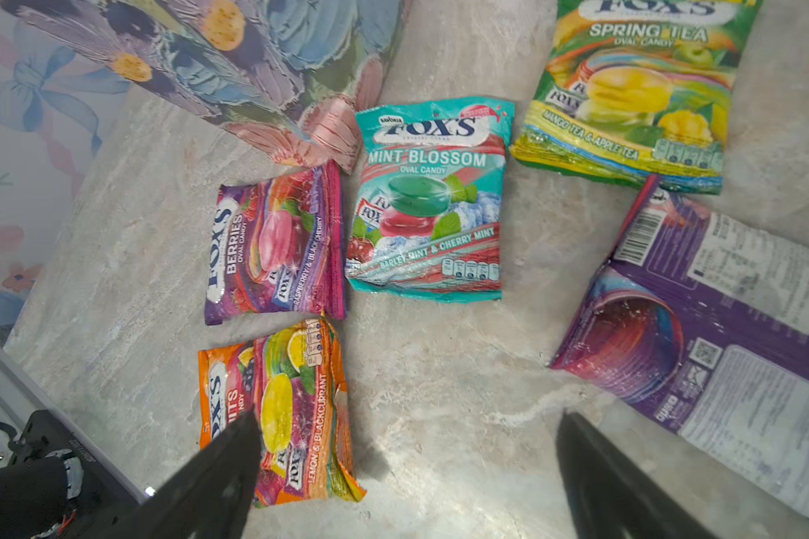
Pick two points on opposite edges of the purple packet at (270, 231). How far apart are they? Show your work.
Real size ≈ 11.6 cm
Edge pixels: (269, 179), (274, 311)
Size in the image = √((274 - 269)² + (311 - 179)²) = 132 px
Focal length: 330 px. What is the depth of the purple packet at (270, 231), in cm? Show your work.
Depth = focal length × real size / size in the image = 330 × 11.6 / 132 = 29.0 cm
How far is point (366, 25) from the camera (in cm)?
27.6
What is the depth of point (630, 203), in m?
0.241
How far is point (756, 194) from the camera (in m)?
0.217
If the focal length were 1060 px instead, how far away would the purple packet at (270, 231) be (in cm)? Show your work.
Depth = focal length × real size / size in the image = 1060 × 11.6 / 132 = 93.2 cm
